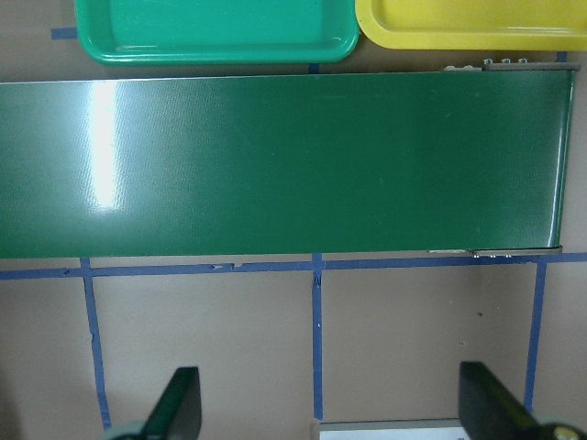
Let me know the depth of pixel x=87, y=85.
(A) 8.1 centimetres
(B) 35.0 centimetres
(C) 21.5 centimetres
(D) 13.2 centimetres
(B)
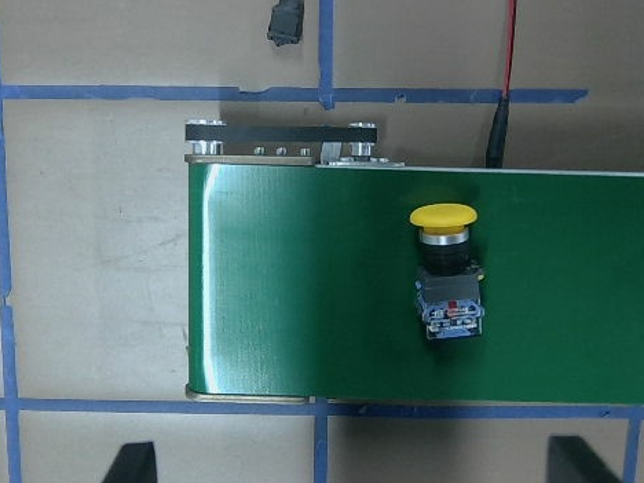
Let me know the depth of pixel x=562, y=304.
(A) 81.2 centimetres
(B) 41.0 centimetres
(C) 20.7 centimetres
(D) 160.8 centimetres
(B)
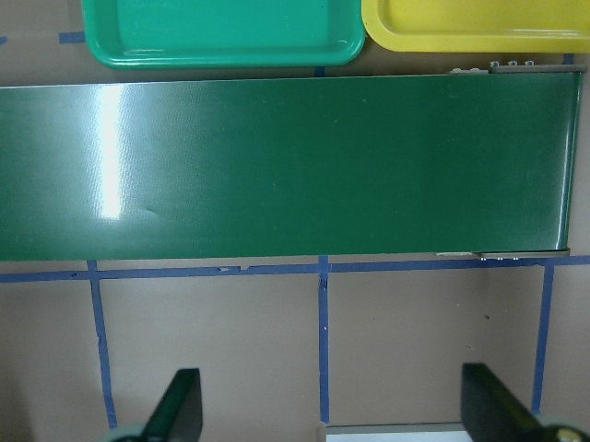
Let me know the depth of pixel x=46, y=195.
(A) 37.1 centimetres
(B) 81.6 centimetres
(A)
